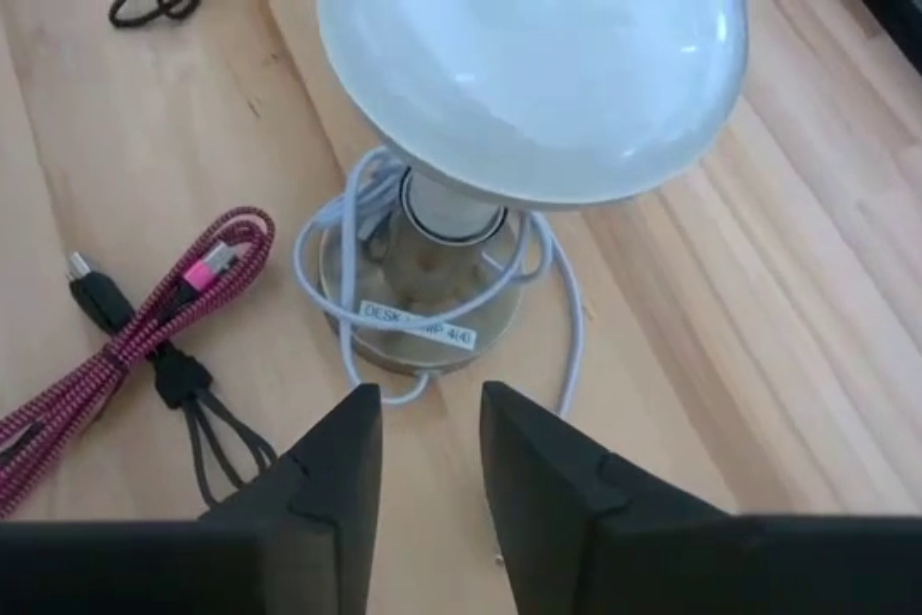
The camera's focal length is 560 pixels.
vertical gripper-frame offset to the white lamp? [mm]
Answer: 56 mm up in the tool frame.
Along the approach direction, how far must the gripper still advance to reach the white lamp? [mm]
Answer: It's 17 mm.
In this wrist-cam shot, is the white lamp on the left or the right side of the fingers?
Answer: For the white lamp, it's right.
